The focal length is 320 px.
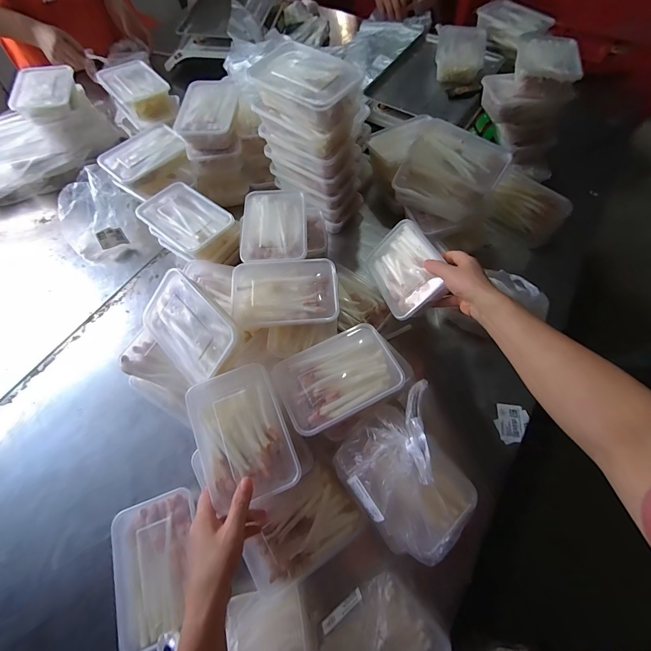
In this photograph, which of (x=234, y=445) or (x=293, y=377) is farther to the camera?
(x=293, y=377)

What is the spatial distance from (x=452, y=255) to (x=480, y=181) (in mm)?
163

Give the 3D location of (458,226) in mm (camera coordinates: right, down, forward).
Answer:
(260, -193, 621)

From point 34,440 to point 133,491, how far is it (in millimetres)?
203

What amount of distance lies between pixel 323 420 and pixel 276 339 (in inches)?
6.47

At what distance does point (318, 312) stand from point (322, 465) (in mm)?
230

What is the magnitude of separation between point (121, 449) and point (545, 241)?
87.5 centimetres

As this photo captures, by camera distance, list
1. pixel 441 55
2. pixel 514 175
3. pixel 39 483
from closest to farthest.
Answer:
pixel 39 483
pixel 514 175
pixel 441 55

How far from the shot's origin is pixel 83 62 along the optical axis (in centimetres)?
83.4

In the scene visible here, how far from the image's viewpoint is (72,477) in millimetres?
501

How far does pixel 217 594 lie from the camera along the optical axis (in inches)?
12.05

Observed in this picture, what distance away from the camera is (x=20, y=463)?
1.674 feet

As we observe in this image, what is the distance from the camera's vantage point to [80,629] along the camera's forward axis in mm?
399

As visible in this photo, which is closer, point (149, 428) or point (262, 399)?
point (262, 399)

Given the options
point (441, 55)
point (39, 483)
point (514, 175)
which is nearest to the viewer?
point (39, 483)

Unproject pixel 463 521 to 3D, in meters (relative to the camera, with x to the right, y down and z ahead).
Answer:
(0.168, 0.238, 0.386)

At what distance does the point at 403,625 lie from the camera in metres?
0.375

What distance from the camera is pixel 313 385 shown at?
44.2cm

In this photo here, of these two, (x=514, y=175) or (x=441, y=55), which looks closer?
(x=514, y=175)

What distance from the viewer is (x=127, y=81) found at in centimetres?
67.6

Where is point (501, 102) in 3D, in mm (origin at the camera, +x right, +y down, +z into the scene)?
(335, -426, 606)

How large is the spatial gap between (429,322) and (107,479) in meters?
0.608

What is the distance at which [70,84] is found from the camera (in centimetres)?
67.6
